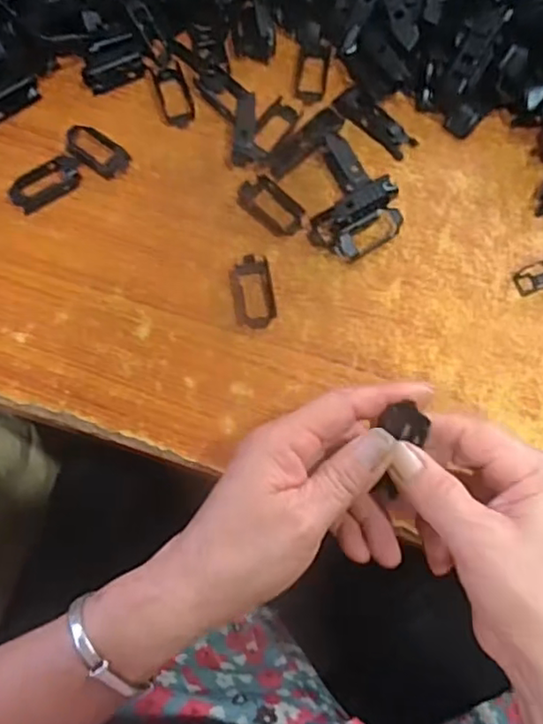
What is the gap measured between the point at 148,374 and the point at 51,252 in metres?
0.110

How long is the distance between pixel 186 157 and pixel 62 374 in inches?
6.99

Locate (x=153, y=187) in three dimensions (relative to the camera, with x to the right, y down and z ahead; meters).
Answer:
(-0.082, -0.121, 0.432)

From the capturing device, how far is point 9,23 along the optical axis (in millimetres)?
410

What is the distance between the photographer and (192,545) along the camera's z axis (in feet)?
0.909

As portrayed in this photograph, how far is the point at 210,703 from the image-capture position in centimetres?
39.1

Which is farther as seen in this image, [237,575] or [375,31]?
[375,31]

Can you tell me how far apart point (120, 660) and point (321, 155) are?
1.116 feet

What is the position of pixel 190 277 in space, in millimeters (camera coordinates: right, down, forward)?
(-53, -55, 408)

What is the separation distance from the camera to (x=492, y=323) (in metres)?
0.402

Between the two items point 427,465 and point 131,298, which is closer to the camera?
point 427,465

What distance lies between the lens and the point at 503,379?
1.277ft

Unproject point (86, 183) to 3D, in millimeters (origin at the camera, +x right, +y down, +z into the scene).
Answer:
(-128, -123, 430)

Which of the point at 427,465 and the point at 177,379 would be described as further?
the point at 177,379

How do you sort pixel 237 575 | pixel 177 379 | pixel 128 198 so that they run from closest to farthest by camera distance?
pixel 237 575 < pixel 177 379 < pixel 128 198

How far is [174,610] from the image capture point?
264mm

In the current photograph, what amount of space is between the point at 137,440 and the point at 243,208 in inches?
6.81

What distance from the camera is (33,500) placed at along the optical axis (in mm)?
542

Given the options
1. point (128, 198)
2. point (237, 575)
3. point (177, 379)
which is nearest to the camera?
point (237, 575)

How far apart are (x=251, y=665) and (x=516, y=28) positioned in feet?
1.560

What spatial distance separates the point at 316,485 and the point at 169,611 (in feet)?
0.277

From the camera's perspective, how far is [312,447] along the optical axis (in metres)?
0.295

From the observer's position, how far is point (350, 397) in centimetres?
30.2
